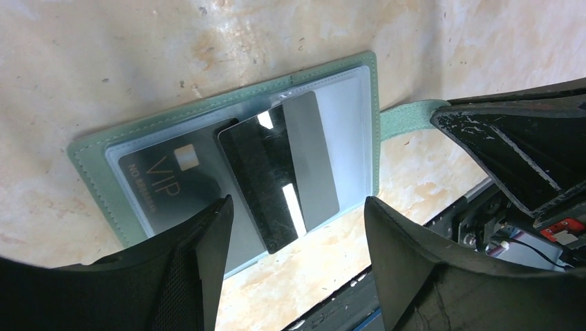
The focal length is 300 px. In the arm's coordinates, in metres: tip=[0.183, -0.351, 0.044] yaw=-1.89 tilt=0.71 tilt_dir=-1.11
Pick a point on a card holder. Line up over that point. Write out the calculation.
Card holder: at (171, 138)
Spot straight below the gripper: (279, 189)
Gap right in the picture ≈ -0.050 m
Gap up in the picture ≈ 0.036 m
Picture right, in the arm's axes = (cos(yaw), sin(yaw)) = (cos(-1.89), sin(-1.89)) = (-0.314, -0.949)
Picture up, in the arm's axes = (-sin(yaw), cos(yaw)) = (0.949, -0.314)
Move = gap right × picture right + gap up × picture up = -0.050 × (-0.314, -0.949) + 0.036 × (0.949, -0.314) = (0.050, 0.036) m
New position = tip + move = (0.183, -0.351) + (0.050, 0.036) = (0.233, -0.315) m
Length of the move = √(0.050² + 0.036²) = 0.062 m
Lined up to begin with (within 0.02 m)? 0.062 ≥ 0.02, so no
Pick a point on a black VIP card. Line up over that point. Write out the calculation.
Black VIP card: at (171, 170)
Spot straight below the gripper: (279, 189)
Gap right in the picture ≈ -0.052 m
Gap up in the picture ≈ 0.022 m
Picture right, in the arm's axes = (cos(yaw), sin(yaw)) = (cos(-1.89), sin(-1.89)) = (-0.314, -0.949)
Picture up, in the arm's axes = (-sin(yaw), cos(yaw)) = (0.949, -0.314)
Move = gap right × picture right + gap up × picture up = -0.052 × (-0.314, -0.949) + 0.022 × (0.949, -0.314) = (0.037, 0.042) m
New position = tip + move = (0.183, -0.351) + (0.037, 0.042) = (0.220, -0.309) m
Length of the move = √(0.037² + 0.042²) = 0.056 m
Lined up to begin with (within 0.02 m)? 0.056 ≥ 0.02, so no
